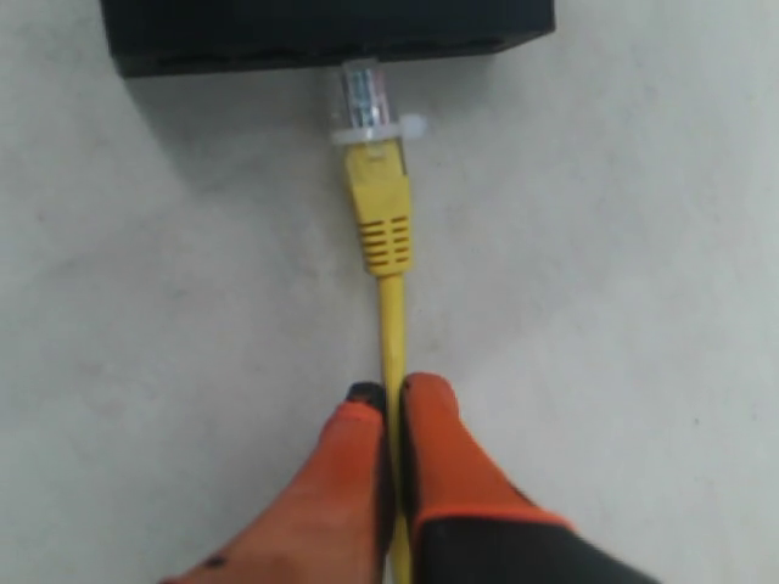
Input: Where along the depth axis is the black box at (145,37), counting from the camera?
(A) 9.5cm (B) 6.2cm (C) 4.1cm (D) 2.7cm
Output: (A) 9.5cm
